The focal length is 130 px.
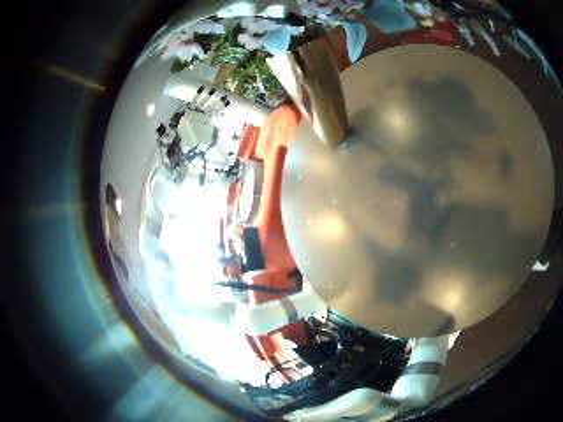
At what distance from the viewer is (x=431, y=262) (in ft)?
0.616

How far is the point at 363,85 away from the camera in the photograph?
36.9cm

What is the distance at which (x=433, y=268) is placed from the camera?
0.600 ft

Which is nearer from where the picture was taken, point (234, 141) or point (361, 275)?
point (361, 275)

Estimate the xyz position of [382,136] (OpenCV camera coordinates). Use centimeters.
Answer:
(10.9, -12.2, 30.2)

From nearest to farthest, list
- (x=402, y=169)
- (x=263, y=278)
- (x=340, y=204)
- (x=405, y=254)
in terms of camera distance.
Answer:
(x=405, y=254) < (x=402, y=169) < (x=340, y=204) < (x=263, y=278)

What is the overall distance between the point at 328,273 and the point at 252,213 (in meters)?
2.038

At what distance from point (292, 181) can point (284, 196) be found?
83 mm

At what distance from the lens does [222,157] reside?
3915 mm

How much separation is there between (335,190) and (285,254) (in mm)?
1007

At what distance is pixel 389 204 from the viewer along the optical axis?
0.265 m

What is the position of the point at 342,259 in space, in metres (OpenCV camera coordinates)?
(0.010, 0.188, 0.311)

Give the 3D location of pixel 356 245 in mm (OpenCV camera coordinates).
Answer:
(43, 141, 295)

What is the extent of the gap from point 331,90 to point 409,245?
0.352 metres

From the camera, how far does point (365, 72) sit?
0.373m

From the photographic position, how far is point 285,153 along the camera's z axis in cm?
101.9

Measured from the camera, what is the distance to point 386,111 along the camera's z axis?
0.304 m

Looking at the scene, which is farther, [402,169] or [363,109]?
[363,109]

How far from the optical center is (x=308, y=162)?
0.470m

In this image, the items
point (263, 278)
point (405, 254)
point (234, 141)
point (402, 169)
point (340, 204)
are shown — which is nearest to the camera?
point (405, 254)

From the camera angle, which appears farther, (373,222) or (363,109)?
(363,109)

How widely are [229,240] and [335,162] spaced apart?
445.5 centimetres

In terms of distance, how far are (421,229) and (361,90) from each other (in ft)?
1.418
